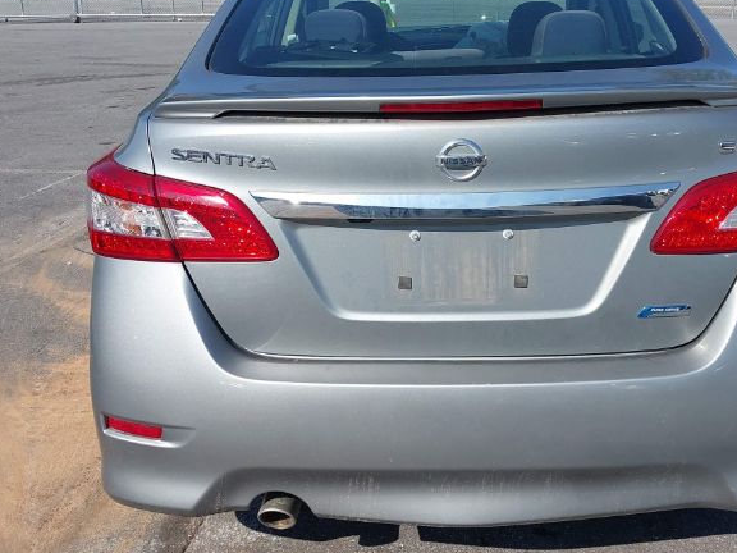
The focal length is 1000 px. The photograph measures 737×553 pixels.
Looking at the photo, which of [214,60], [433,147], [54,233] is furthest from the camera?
[54,233]

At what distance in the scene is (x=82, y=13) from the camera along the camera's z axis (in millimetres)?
30856

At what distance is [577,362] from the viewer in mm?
2359

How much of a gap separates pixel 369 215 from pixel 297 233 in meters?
0.18

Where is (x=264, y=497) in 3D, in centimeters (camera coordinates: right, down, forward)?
(-26, 56, 256)

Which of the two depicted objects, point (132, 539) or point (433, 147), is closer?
point (433, 147)

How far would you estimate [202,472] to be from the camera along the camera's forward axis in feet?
8.14

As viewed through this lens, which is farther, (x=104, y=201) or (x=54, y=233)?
(x=54, y=233)

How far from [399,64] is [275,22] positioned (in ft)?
2.60

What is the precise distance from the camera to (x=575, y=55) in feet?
9.17

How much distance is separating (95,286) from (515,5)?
1789mm

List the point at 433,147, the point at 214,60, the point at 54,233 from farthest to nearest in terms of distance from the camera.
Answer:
the point at 54,233 > the point at 214,60 > the point at 433,147

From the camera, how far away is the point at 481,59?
111 inches

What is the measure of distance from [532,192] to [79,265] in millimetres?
4087

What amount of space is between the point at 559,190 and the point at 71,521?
196 centimetres

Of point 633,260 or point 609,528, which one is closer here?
point 633,260

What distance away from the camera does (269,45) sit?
123 inches

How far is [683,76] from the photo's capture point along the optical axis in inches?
97.6

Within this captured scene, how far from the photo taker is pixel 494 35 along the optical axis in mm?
3339

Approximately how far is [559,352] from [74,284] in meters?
3.72

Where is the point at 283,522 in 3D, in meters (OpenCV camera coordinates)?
(-0.21, 0.62, 2.57)

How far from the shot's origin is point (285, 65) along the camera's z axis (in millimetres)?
2817

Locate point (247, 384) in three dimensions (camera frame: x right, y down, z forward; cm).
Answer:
(-28, 25, 239)
